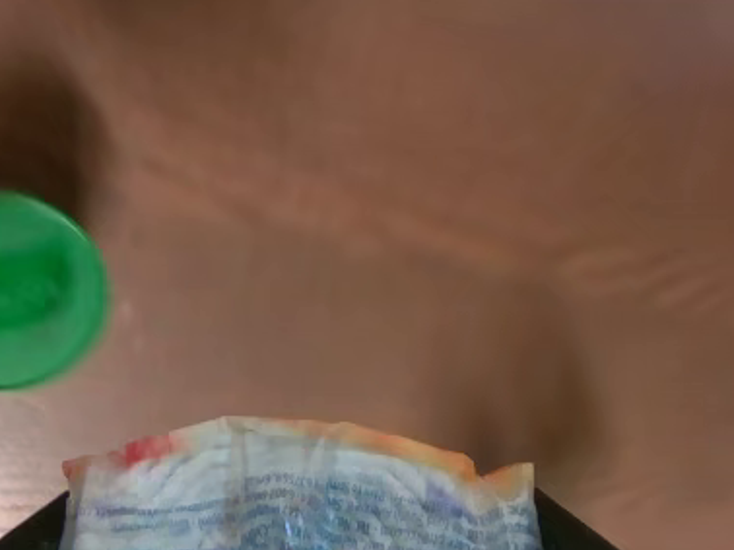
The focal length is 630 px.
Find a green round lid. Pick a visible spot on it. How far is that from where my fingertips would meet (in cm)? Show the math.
Where the fingertips would meet: pixel (291, 511), depth ≈ 9.5 cm
Green round lid: pixel (6, 276), depth ≈ 20.4 cm
Ahead = object depth - fingertip depth = 20.4 - 9.5 = 10.9 cm
Right of the fingertips ≈ -9.3 cm
Down from the fingertips ≈ -3.7 cm
Distance = √(ahead² + right² + down²) = √(10.9² + (-9.3)² + (-3.7)²) = 14.8 cm
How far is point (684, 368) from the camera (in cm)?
53.7
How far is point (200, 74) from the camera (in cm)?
30.6
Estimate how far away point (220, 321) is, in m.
0.332
